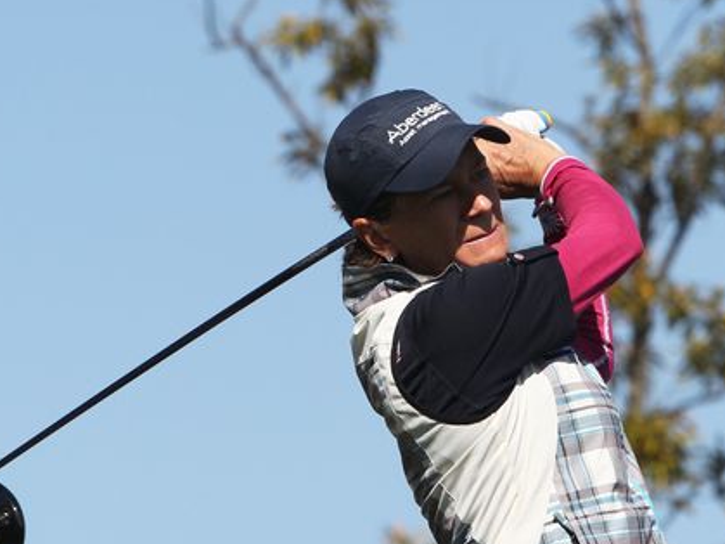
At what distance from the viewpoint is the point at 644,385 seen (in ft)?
111

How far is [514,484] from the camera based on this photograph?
30.3 ft

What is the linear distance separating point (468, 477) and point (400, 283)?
14.8 inches

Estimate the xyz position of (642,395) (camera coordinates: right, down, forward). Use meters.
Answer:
(1.69, 0.75, 33.92)

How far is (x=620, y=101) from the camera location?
34.8 m

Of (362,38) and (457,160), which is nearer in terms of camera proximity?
(457,160)

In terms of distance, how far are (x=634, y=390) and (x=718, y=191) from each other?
1.75 metres

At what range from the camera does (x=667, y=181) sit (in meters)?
34.4

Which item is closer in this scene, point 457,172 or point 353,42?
point 457,172

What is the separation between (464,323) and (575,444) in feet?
0.97

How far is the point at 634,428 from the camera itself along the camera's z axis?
32.7 m

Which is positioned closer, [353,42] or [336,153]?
[336,153]

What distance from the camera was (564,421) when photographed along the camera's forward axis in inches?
364

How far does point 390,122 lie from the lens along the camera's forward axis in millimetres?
9508

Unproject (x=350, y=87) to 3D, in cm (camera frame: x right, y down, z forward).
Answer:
(-8, -117, 3563)

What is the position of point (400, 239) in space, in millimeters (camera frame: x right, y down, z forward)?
(64, -54, 9539)

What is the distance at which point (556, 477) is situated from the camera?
922 centimetres

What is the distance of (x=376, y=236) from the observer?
9.57 metres

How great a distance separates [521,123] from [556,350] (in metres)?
1.23

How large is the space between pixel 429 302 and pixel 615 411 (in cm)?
42

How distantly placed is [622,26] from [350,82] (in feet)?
6.19
